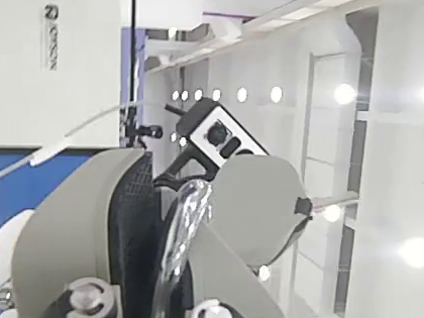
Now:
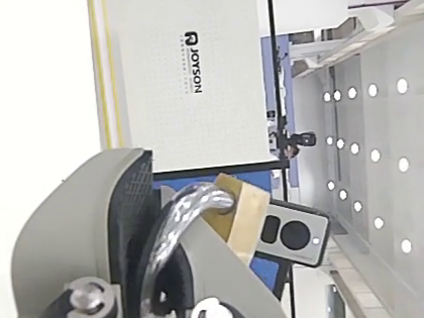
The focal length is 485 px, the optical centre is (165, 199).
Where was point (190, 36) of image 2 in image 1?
[50, 10]
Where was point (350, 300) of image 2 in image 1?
hidden
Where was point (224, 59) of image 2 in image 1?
[83, 40]
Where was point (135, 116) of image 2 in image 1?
out of view
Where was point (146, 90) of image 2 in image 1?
out of view
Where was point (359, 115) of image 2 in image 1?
hidden
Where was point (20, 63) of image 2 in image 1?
out of view
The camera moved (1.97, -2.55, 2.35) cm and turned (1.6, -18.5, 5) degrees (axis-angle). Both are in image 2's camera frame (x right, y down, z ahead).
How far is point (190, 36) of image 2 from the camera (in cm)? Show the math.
Same point in image 1: (50, 10)
Lens distortion: small
With the camera's turn undone = (50, 10) rotated by (-1.6, 18.5, -5) degrees = (194, 34)
Disparity in x = 194 - 190 = 4 px, too small to triangulate
Depth ~ 299.3 cm
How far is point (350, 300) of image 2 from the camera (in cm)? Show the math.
Same point in image 1: hidden, so can't triangulate
Depth ~ 680.3 cm
